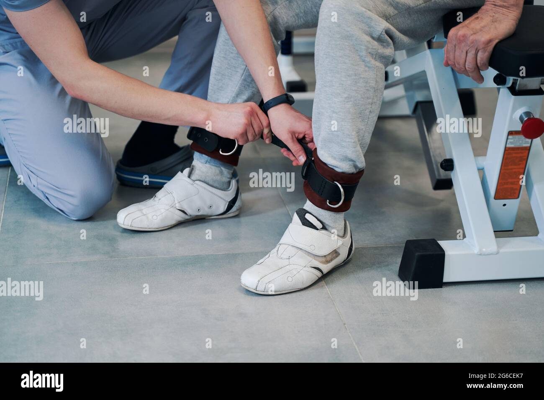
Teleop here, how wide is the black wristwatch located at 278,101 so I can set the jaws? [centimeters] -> I'd estimate 1.6 centimeters.
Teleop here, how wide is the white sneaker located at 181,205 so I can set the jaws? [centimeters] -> I'd estimate 10.3 centimeters.
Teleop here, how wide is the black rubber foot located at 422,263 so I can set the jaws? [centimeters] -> I'd estimate 9.2 centimeters.
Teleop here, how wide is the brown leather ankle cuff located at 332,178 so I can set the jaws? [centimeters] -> I'd estimate 9.9 centimeters.
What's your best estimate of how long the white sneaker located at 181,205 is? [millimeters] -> 278 millimeters, roughly.
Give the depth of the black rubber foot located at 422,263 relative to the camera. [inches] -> About 67.1 inches from the camera.
